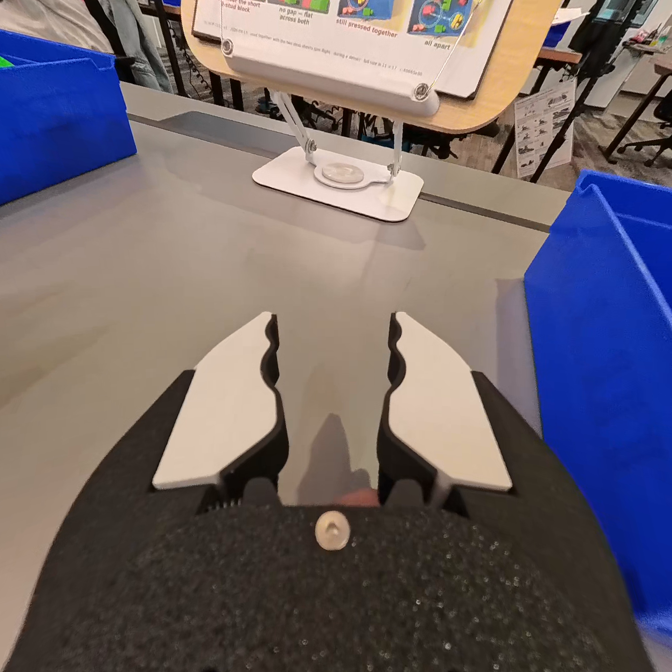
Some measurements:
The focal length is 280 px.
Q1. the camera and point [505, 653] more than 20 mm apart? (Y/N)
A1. Y

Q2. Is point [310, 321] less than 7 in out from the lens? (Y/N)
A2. N

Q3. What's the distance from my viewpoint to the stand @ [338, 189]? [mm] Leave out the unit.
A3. 395

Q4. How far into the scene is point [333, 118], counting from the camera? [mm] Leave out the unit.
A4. 2728

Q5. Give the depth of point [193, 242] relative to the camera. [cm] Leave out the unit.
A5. 29.2

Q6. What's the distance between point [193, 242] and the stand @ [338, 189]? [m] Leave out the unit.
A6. 0.212

